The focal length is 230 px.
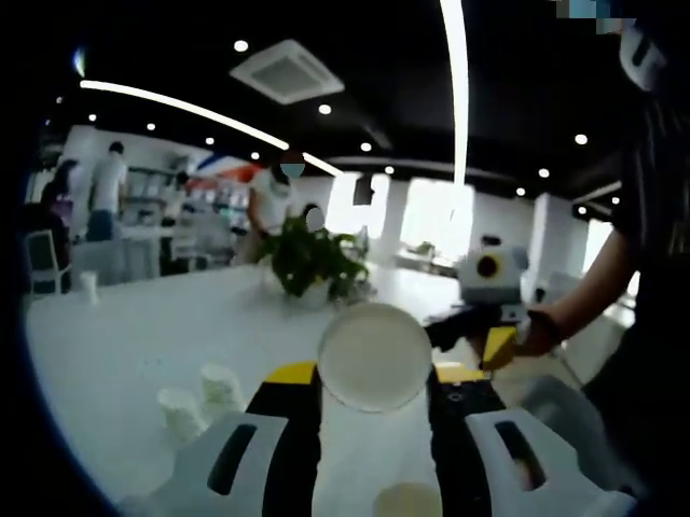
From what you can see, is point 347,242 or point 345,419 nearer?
point 345,419

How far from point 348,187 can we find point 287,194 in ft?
14.727

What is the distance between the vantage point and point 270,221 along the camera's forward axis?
1432mm

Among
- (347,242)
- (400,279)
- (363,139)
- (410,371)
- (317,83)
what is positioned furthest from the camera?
(363,139)

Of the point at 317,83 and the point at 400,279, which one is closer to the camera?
the point at 400,279

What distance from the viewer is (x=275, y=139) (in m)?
3.597

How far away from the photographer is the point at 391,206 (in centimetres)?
548.5

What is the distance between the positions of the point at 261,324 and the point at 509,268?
60.2cm

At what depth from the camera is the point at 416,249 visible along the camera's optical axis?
401.4cm

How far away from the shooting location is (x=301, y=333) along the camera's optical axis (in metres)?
0.582

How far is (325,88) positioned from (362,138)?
229.6cm

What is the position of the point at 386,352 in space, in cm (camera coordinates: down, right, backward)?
(4.1, 0.8, -10.1)

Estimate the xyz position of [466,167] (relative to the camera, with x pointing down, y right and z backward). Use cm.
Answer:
(-193.0, 195.0, -400.3)

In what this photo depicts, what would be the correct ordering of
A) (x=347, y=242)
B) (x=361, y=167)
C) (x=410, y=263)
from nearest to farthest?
(x=347, y=242), (x=410, y=263), (x=361, y=167)

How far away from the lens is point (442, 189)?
5.045 m

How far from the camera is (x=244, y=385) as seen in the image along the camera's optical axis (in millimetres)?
331

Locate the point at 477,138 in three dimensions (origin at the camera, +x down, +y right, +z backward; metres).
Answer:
(-2.031, 1.751, -3.007)

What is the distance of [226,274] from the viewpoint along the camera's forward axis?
38.00 inches

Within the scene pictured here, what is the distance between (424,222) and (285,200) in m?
4.217

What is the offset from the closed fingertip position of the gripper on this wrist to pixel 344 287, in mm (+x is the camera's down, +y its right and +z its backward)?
(32, -84, -705)

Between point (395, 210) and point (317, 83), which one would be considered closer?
point (317, 83)

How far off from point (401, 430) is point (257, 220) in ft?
4.844

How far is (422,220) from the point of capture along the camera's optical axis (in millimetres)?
5248

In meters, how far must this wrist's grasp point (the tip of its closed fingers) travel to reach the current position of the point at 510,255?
0.193

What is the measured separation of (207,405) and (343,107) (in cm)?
366.1

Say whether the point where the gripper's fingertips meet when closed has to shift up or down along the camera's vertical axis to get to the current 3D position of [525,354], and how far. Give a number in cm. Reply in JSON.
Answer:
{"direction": "down", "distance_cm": 6.9}

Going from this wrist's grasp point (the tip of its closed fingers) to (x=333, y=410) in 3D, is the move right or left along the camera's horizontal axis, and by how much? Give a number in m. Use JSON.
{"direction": "left", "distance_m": 0.056}
